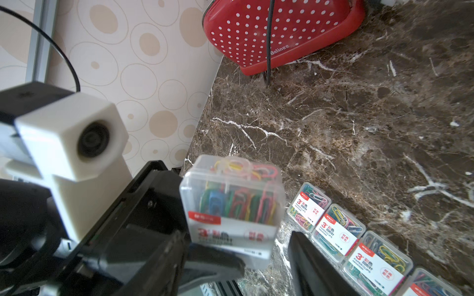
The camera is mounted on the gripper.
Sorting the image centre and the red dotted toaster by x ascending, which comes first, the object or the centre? the centre
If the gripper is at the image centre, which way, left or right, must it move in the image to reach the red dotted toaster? right
